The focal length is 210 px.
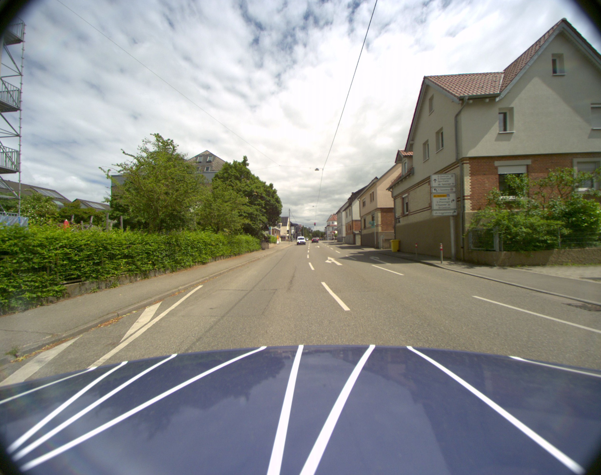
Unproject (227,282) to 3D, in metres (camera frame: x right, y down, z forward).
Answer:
(-2.95, 1.70, 8.36)

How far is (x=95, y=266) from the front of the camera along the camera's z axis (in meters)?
5.94

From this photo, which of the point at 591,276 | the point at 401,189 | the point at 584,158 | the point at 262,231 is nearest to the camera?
the point at 591,276

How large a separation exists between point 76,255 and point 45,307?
1317mm

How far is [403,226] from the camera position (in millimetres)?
18004

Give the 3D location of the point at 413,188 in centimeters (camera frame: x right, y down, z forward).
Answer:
(858, -391, 1623)

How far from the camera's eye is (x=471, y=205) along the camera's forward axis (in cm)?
1072

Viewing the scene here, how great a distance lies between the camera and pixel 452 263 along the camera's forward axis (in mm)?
10499

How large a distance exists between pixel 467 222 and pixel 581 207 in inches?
155

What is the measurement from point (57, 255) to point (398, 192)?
66.4ft

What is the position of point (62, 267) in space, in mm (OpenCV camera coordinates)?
(-5891, 674, 5187)

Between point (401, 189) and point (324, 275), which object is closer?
point (324, 275)

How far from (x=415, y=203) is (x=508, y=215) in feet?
21.1

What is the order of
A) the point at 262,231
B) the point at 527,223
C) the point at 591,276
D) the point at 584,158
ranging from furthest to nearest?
the point at 262,231, the point at 584,158, the point at 527,223, the point at 591,276

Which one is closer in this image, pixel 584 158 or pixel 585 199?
pixel 585 199

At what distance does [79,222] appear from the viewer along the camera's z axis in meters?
25.1

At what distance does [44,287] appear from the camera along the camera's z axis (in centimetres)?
483

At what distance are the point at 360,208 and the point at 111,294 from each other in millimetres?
31290

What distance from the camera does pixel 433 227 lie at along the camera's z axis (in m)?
13.5

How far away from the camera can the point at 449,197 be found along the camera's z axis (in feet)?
36.5

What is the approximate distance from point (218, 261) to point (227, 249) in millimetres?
1534

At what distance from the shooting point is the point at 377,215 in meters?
25.2
